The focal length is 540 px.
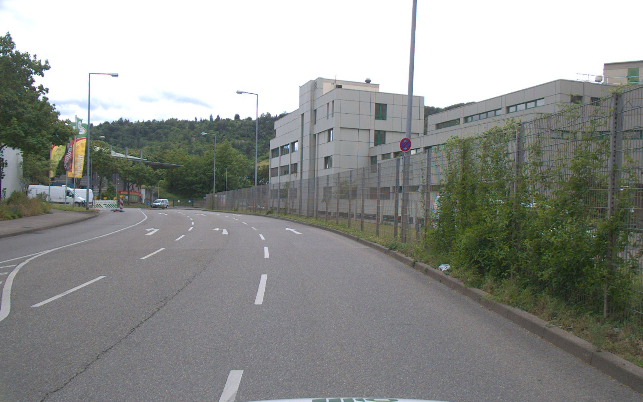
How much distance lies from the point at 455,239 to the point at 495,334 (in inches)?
209

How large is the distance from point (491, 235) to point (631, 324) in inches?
140

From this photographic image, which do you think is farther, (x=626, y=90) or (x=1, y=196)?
(x=1, y=196)

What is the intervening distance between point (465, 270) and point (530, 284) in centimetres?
168

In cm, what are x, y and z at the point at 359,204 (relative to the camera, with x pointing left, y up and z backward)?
(-136, -29, -2231)

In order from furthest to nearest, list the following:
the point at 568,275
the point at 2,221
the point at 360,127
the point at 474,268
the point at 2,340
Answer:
the point at 360,127 > the point at 2,221 > the point at 474,268 > the point at 568,275 > the point at 2,340

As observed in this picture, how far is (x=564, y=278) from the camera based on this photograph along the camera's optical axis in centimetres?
687

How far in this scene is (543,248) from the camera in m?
7.14

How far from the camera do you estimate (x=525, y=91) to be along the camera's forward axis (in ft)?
168

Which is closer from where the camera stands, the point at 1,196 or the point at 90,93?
the point at 1,196

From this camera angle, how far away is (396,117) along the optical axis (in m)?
75.0

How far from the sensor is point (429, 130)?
68.2 m

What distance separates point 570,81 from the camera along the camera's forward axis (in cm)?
4746

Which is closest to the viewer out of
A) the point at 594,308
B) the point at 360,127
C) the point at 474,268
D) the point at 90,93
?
the point at 594,308

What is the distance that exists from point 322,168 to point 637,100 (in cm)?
7164

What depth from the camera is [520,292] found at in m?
7.67

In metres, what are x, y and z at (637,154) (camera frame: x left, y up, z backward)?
(-3.29, 0.44, -5.72)

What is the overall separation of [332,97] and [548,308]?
68489 millimetres

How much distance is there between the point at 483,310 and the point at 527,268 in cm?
106

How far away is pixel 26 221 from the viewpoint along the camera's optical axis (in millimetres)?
30299

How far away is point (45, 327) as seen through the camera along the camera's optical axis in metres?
6.43

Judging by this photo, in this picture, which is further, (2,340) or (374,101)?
(374,101)

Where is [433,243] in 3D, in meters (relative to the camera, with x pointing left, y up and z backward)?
(-2.56, -1.04, -12.98)
